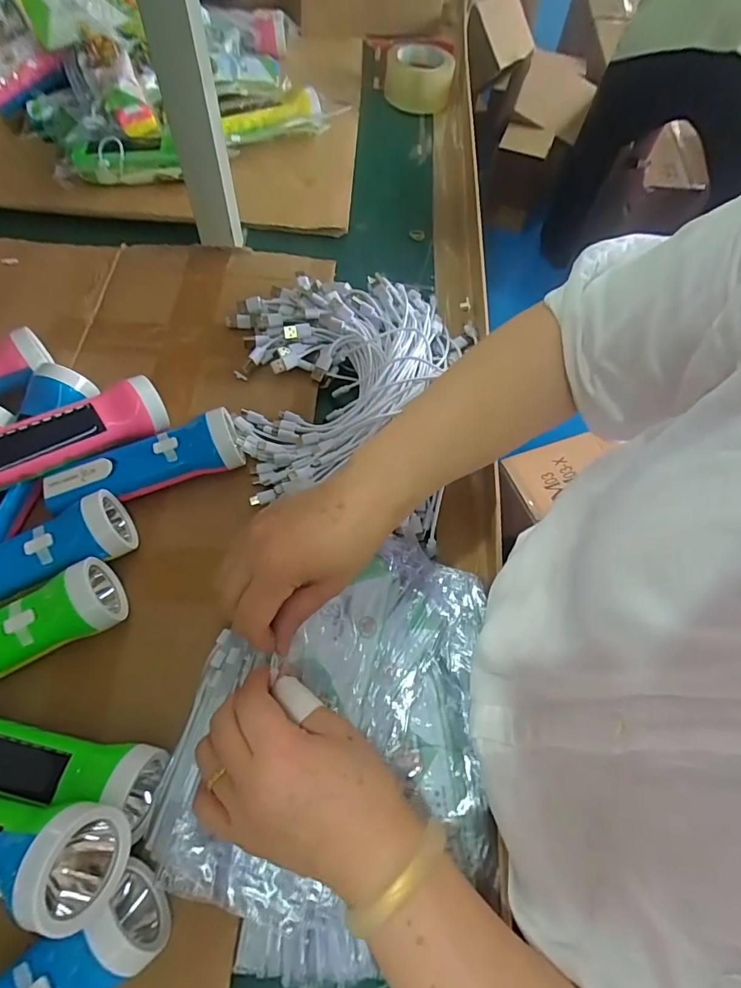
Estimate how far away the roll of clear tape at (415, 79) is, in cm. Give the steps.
Edge pixels: (419, 42), (419, 115)
Real size ≈ 12.2 cm
Size in pixels = 115 − 42 = 73 px
Focal length ≈ 480 px
Depth = focal length × real size / size in pixels = 480 × 12.2 / 73 = 80.2 cm
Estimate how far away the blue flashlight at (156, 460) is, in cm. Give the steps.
Edge pixels: (42, 494), (236, 436)
Real size ≈ 17.5 cm
Size in pixels = √((236 − 42)² + (494 − 436)²) = 202 px
Depth = focal length × real size / size in pixels = 480 × 17.5 / 202 = 41.6 cm
